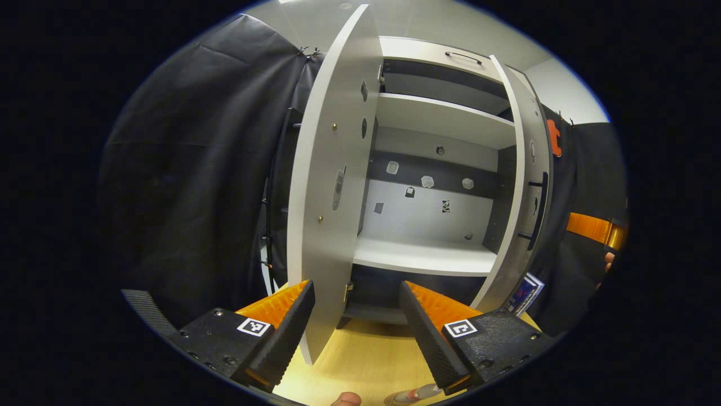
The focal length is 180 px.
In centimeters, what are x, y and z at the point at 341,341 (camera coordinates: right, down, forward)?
(-5.5, 46.4, 39.4)

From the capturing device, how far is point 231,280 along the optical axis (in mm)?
536

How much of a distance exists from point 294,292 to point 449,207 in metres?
0.591

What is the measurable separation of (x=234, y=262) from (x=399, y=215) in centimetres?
67.5

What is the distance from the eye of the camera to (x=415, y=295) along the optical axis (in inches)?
4.42

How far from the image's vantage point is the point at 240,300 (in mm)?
578

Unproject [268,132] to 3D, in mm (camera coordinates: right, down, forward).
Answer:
(-370, -335, 606)

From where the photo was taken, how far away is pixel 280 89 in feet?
1.918

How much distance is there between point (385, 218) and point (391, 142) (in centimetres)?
31.1

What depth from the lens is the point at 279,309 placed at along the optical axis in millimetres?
87

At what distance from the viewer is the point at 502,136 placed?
15.31 inches

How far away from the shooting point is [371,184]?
0.639 meters

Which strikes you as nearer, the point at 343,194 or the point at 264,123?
the point at 343,194

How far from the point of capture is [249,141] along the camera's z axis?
0.532 metres

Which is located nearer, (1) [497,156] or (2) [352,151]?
(2) [352,151]

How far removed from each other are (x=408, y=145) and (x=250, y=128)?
0.586 meters

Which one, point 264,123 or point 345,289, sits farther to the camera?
point 264,123
